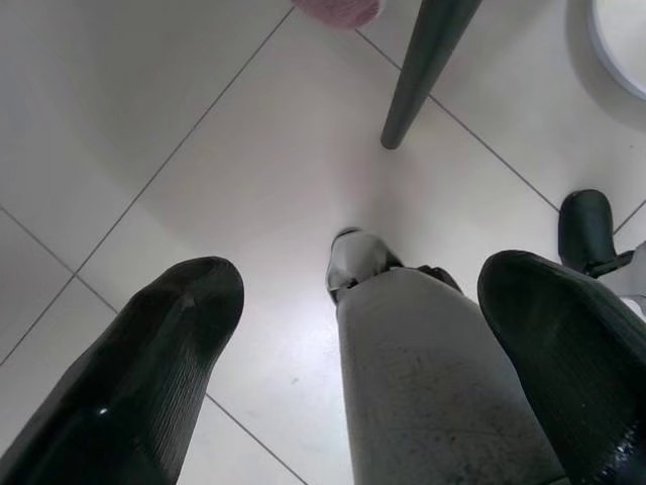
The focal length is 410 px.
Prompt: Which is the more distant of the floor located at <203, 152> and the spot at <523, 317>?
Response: floor located at <203, 152>

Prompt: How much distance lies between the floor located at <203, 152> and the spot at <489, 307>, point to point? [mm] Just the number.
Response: 572

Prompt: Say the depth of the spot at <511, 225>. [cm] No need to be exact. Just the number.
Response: 57

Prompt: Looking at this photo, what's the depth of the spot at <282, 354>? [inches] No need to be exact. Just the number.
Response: 24

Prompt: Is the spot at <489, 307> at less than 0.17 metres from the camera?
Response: Yes

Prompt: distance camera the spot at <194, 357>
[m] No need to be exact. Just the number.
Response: 0.08

